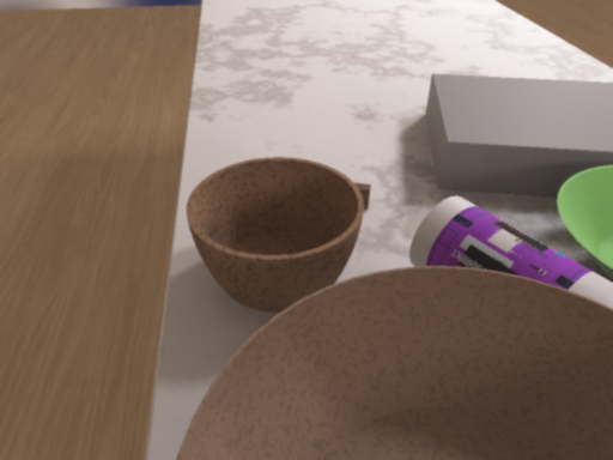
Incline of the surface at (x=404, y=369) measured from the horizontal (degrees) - 47°
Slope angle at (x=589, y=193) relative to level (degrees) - 44°
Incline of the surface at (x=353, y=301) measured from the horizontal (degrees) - 81°
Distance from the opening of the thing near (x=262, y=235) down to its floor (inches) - 2.2 inches
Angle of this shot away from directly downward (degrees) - 52°
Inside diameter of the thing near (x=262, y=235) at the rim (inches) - 4.2 inches
